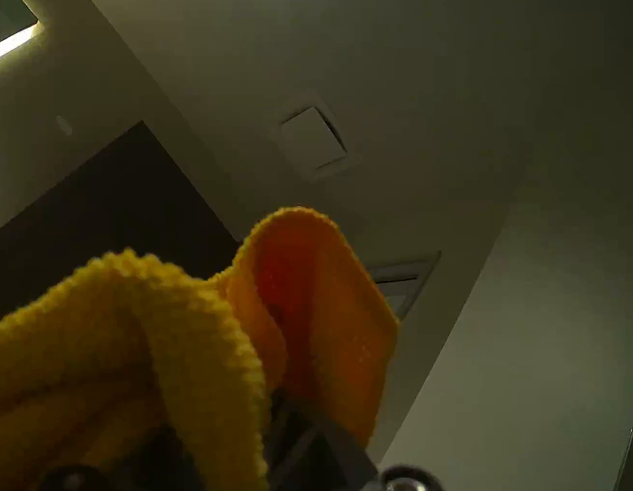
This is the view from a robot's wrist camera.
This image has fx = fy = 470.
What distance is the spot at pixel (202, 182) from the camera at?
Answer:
214 centimetres
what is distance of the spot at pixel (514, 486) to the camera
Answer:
48 centimetres
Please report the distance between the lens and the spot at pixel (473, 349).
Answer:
69 centimetres
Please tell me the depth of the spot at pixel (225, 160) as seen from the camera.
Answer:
218 centimetres
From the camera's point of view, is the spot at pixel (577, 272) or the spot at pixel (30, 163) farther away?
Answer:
The spot at pixel (30, 163)
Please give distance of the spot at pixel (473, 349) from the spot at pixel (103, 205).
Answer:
144 centimetres
